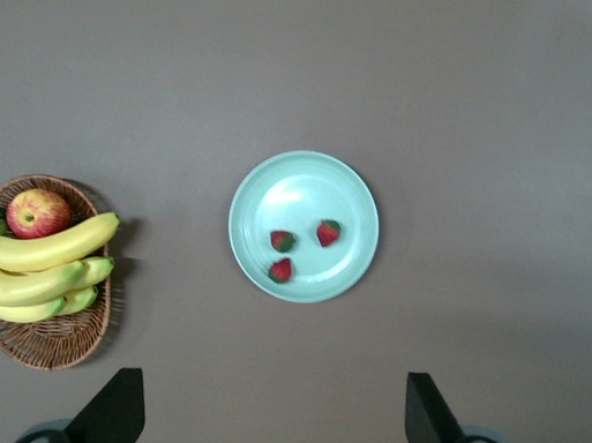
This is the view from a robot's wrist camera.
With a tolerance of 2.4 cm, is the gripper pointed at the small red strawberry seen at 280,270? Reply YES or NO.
NO.
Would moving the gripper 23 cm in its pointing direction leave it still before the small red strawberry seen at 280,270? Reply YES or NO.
YES.
